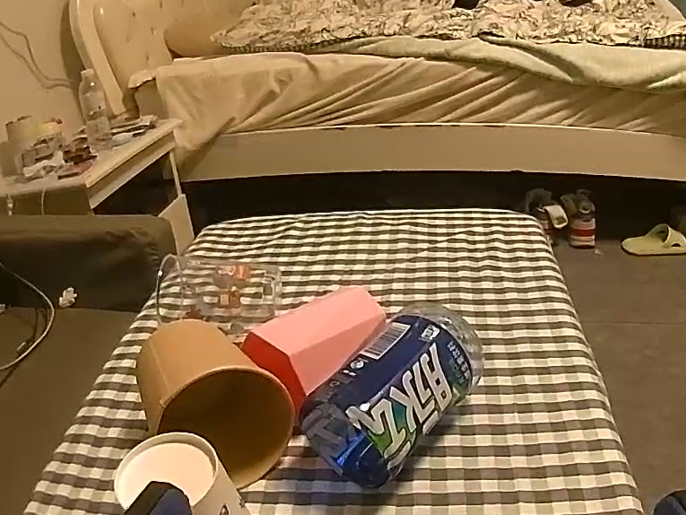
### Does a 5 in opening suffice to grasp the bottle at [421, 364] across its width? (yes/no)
yes

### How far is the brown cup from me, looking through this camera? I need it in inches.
14.0 in

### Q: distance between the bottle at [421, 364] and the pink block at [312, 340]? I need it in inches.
3.1 in

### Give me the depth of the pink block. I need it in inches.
13.9 in

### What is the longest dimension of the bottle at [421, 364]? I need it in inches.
4.7 in

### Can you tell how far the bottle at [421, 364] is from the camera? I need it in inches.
12.5 in

